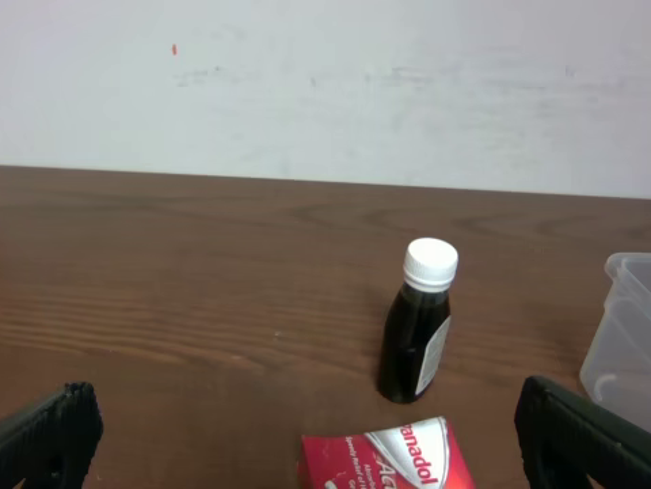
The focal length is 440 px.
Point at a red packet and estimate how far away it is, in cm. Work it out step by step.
Pixel: (400, 457)
Edges: (303, 453), (460, 453)
Size in pixels = 460 - 303 = 157 px
Physical size ≈ 8.4 cm
Distance from the camera = focal length × physical size / size in pixels = 440 × 8.4 / 157 = 23.5 cm
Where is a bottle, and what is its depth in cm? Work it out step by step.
Pixel: (419, 314)
Edges: (388, 312), (448, 329)
Size in pixels = √((448 - 388)² + (329 - 312)²) = 62 px
Physical size ≈ 3.9 cm
Distance from the camera = focal length × physical size / size in pixels = 440 × 3.9 / 62 = 27.7 cm
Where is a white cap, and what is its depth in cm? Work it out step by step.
Pixel: (431, 256)
Edges: (431, 238), (431, 291)
Size in pixels = 291 - 238 = 53 px
Physical size ≈ 3.2 cm
Distance from the camera = focal length × physical size / size in pixels = 440 × 3.2 / 53 = 26.6 cm
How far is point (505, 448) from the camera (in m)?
0.273
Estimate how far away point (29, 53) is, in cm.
55.4
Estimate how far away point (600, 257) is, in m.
0.463
